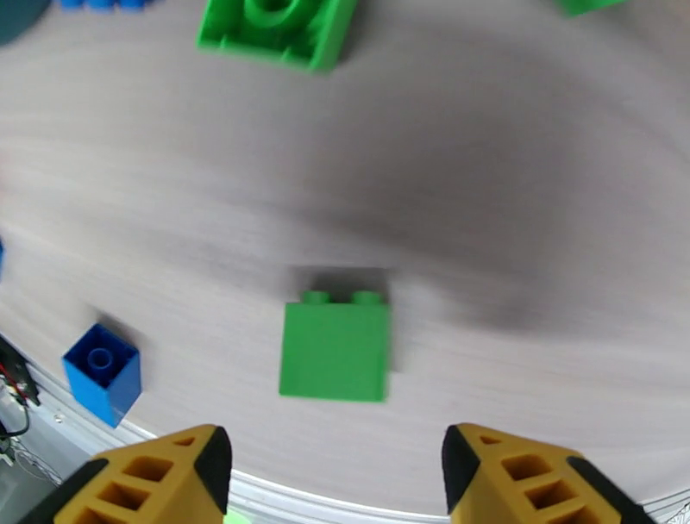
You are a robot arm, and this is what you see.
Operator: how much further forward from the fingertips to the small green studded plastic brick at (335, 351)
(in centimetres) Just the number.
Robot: 2.3
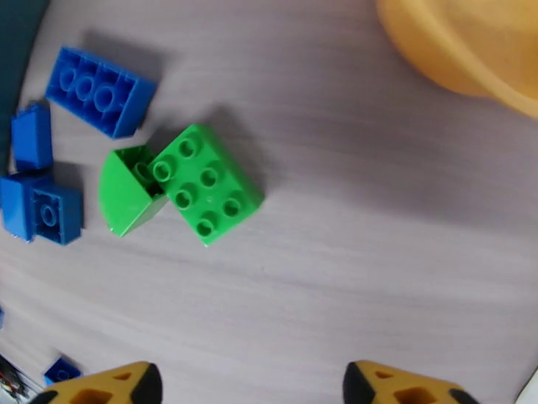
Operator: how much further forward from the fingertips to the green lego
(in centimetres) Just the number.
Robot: 6.7
